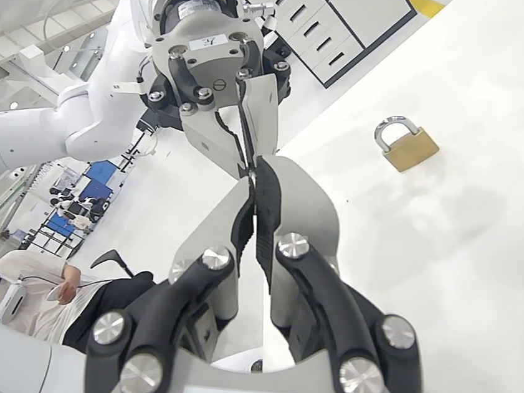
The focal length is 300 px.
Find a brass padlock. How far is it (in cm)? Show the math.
Location: (406, 144)
Edges: (385, 157), (420, 127)
Span in the image = sqrt((420 - 385)^2 + (157 - 127)^2) = 46 px
Physical span: about 4.4 cm
Distance = focal length * physical span / span in the image = 300 * 4.4 / 46 = 28.7 cm
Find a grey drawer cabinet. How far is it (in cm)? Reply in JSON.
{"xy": [331, 5], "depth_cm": 190.0}
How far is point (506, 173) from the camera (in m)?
0.23
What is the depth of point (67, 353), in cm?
38.3
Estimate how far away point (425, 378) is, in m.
0.19
